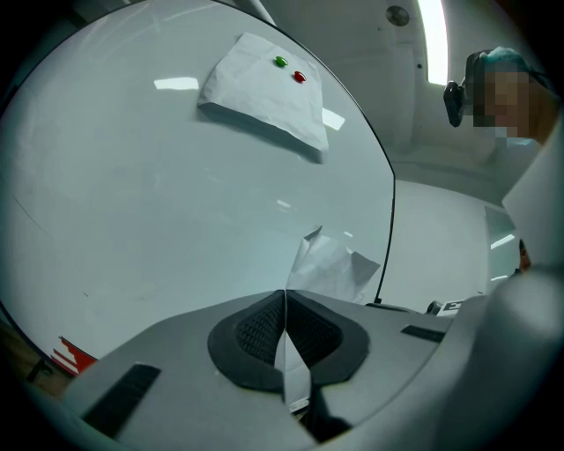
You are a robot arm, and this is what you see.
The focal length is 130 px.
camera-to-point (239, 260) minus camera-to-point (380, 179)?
-249 millimeters

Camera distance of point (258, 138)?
149 millimeters

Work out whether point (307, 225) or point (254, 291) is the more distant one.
point (307, 225)

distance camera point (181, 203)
106 millimeters

